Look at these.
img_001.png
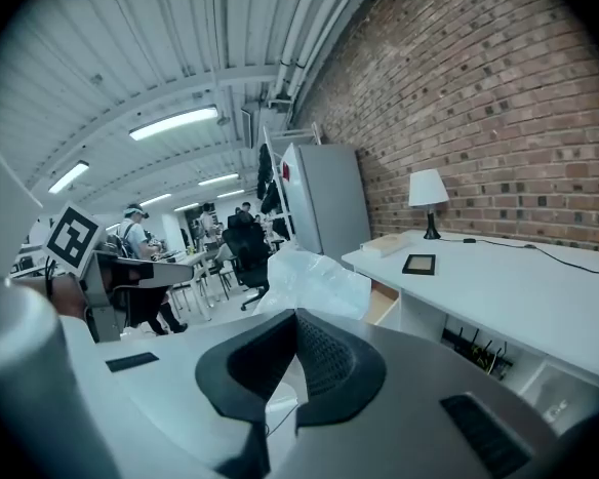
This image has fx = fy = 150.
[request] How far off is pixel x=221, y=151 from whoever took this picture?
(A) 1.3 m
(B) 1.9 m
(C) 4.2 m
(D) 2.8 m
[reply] D
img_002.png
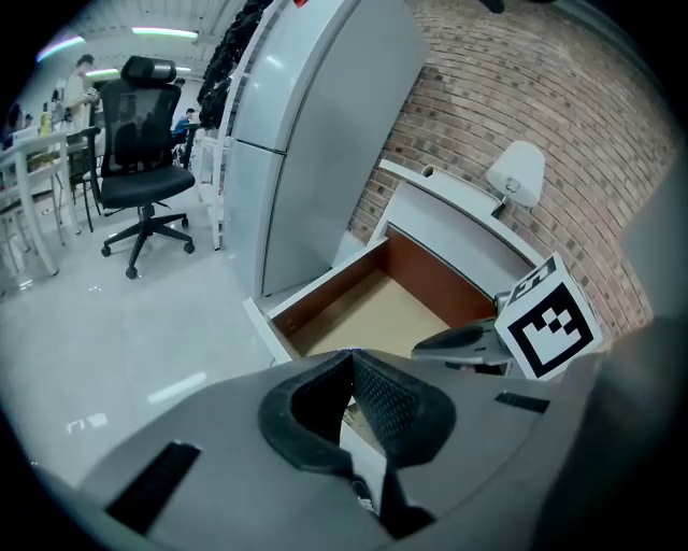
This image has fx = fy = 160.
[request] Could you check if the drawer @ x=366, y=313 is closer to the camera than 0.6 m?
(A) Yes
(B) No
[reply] A
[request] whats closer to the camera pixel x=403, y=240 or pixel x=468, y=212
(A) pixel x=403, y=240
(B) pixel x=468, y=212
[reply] B
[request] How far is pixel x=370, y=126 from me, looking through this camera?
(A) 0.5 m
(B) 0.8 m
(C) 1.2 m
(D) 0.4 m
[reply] A
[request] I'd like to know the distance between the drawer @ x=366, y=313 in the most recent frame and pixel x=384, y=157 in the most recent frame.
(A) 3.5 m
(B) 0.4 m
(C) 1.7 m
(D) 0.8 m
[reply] D
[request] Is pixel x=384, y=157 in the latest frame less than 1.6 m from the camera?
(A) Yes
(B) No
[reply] A
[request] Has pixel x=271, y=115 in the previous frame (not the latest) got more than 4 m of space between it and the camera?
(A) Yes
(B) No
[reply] B
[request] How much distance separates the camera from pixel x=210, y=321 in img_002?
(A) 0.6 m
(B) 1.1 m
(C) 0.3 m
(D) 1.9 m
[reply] A
